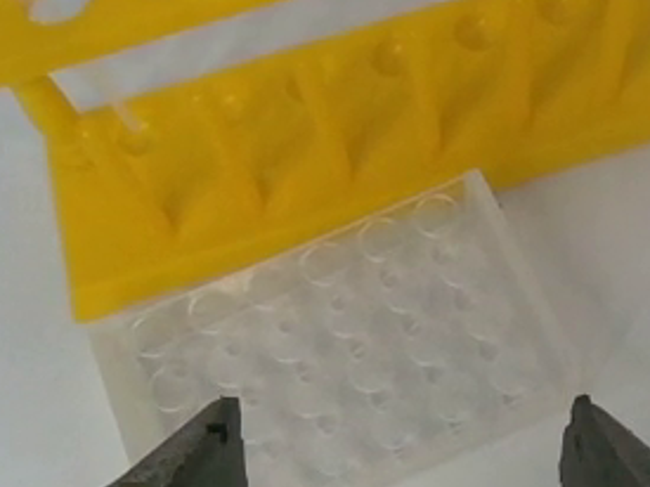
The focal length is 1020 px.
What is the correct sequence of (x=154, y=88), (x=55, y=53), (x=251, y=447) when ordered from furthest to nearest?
(x=154, y=88) > (x=251, y=447) > (x=55, y=53)

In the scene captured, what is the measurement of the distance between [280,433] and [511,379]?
0.251 feet

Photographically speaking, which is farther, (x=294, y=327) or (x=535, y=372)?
(x=294, y=327)

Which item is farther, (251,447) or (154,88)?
(154,88)

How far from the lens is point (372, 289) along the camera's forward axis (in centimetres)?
34.5

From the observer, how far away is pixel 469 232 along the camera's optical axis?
34.4 cm

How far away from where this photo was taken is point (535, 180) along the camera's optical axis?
35.8 cm

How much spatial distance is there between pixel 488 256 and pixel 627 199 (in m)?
0.054

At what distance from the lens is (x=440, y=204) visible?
347 millimetres

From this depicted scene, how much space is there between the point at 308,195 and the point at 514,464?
11.5 cm

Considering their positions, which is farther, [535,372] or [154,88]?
[154,88]

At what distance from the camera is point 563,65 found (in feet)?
1.182

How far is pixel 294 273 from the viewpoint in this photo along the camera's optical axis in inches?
13.90

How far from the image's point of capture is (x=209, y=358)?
34.4 centimetres

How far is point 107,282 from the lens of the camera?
0.354 metres

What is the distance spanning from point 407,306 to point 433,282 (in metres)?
0.012

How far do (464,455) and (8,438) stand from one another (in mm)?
152

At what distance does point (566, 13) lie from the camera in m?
0.374

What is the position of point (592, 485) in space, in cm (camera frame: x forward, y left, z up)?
(12.1, -3.3, -3.0)

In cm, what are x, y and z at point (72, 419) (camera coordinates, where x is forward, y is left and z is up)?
(34.5, 8.3, -5.9)

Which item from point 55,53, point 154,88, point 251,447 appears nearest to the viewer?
point 55,53

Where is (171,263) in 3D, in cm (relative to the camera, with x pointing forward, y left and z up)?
(35.4, 5.1, -0.7)

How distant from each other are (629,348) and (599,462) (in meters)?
0.217
